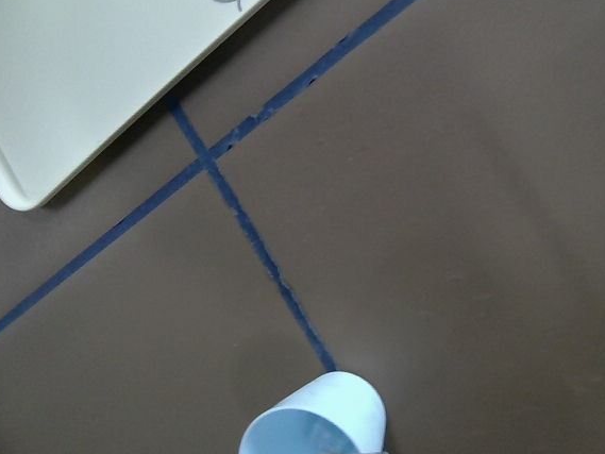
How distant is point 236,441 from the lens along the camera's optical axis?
1.216 feet

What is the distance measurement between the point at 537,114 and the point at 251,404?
275mm

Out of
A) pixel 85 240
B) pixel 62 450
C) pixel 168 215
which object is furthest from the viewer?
pixel 62 450

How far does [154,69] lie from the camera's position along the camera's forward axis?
36.8 cm

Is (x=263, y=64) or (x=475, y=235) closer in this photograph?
(x=475, y=235)

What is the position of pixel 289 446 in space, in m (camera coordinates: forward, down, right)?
(0.307, 0.137, -0.008)

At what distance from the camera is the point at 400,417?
1.064 ft

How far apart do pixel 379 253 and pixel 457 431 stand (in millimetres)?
124

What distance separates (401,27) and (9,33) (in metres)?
0.331

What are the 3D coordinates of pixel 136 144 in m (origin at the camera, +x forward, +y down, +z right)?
(0.383, -0.064, -0.128)

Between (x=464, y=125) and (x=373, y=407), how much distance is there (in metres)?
0.182

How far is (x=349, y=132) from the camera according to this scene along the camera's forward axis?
0.323 m

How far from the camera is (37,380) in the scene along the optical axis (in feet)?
1.439

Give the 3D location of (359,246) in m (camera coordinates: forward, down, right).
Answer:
(0.326, 0.013, 0.038)

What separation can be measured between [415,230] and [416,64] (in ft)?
0.339

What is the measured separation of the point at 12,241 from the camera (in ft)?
1.434

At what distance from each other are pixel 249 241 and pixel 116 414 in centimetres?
19.3

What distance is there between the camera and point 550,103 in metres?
0.280

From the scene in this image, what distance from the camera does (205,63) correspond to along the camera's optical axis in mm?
357

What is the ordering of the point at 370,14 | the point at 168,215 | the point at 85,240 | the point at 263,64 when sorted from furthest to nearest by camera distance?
1. the point at 85,240
2. the point at 168,215
3. the point at 263,64
4. the point at 370,14

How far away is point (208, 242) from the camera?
367mm

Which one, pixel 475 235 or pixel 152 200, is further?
pixel 152 200

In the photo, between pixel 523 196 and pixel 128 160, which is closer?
pixel 523 196
